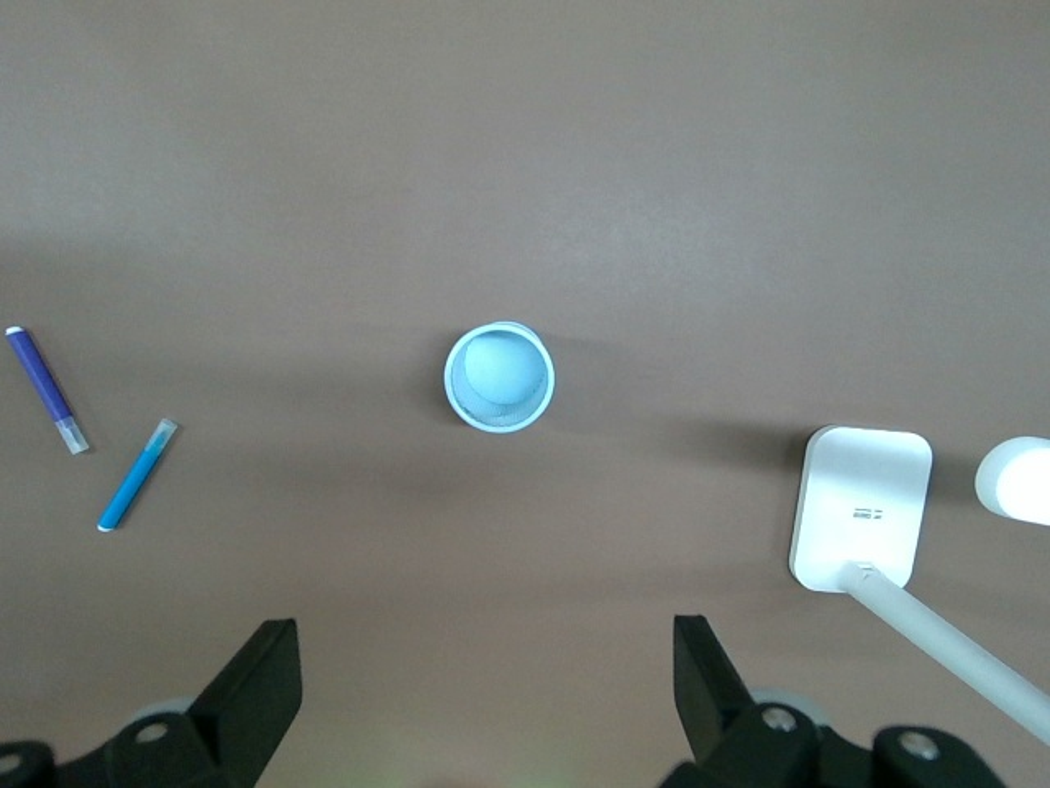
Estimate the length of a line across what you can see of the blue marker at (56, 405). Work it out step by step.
Actual span ≈ 13.1 cm
Edge pixels: (13, 327), (82, 450)
Span in the image = √((82 - 13)² + (450 - 327)²) = 141 px
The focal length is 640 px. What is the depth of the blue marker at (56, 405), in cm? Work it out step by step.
Depth = focal length × actual span / span in the image = 640 × 13.1 / 141 = 59.5 cm
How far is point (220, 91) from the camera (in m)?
0.575
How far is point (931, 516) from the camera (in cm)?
63.5
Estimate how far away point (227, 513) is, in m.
0.638
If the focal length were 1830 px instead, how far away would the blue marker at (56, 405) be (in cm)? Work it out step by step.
Depth = focal length × actual span / span in the image = 1830 × 13.1 / 141 = 170.0 cm
